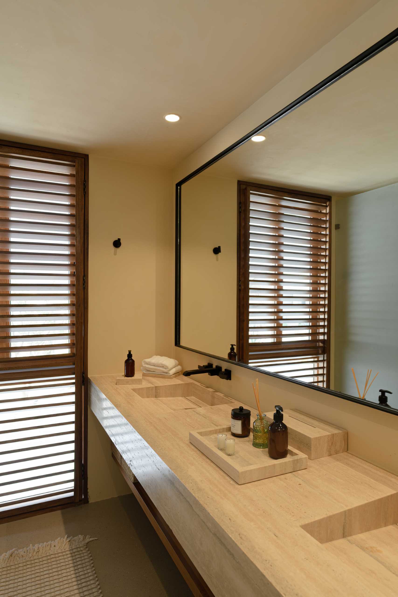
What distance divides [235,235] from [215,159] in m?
0.56

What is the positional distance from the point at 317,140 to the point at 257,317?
2.85 feet

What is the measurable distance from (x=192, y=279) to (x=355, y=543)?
191 cm

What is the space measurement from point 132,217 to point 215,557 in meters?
2.35

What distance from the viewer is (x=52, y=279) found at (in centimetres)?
262

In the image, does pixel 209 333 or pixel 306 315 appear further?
pixel 209 333

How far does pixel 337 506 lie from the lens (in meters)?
1.13

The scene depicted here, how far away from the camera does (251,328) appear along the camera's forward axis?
2031 mm

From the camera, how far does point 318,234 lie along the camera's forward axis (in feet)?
5.27

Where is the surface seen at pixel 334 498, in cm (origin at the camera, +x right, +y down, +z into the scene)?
(41, 61, 117)

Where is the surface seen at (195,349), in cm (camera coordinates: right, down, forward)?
(-2, 36, 270)

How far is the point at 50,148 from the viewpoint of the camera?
2625mm

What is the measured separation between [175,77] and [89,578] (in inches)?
101

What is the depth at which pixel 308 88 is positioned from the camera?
1630 millimetres

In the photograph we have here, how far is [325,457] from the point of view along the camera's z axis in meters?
1.46

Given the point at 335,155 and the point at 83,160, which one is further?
the point at 83,160

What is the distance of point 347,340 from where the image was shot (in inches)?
57.6

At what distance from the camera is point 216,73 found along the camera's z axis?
1.73 m

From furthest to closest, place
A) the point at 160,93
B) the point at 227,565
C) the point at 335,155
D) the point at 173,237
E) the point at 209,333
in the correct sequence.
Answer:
the point at 173,237
the point at 209,333
the point at 160,93
the point at 335,155
the point at 227,565

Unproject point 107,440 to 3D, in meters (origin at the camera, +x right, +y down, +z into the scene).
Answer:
(-0.67, 1.04, 2.82)

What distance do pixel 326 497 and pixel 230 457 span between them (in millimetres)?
352

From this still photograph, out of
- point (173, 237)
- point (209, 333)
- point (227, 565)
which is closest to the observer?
point (227, 565)

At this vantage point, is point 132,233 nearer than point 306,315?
No
